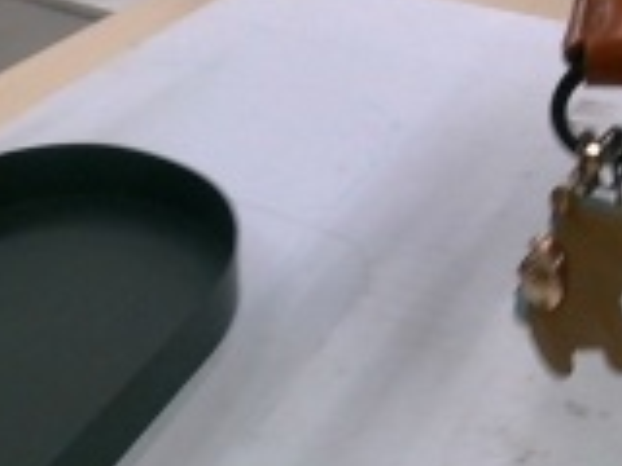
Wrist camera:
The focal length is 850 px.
Does the tag at (592, 277) sit beyond the 30 centimeters mark from the camera? (Y/N)
N.
how far away is the surface at (515, 199) from the camera in this shot
Use cm. Leave out the unit.
44.3
is the surface at (188, 106) further away than 30 centimeters from cam
(Y/N)
Y.
